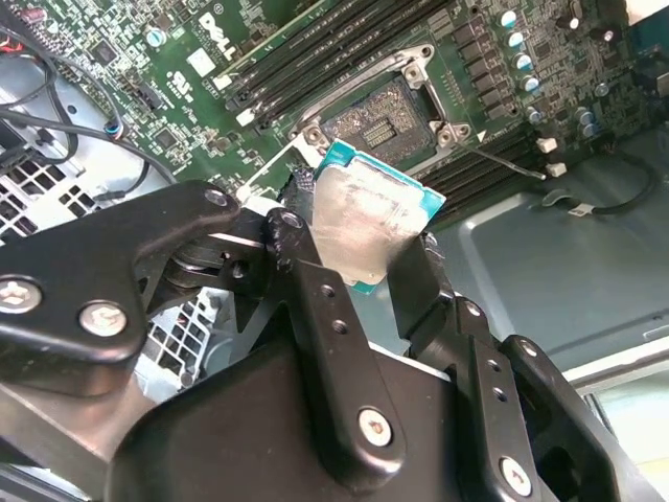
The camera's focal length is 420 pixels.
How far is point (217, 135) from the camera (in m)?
0.272
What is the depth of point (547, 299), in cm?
22.5
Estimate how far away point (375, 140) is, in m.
0.270
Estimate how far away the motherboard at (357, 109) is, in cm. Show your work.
Actual size ≈ 33.0 cm
Edge pixels: (122, 109), (645, 109)
Apparent size = 645 − 122 = 523 px
Distance from the camera = focal length × actual size / apparent size = 420 × 33.0 / 523 = 26.5 cm
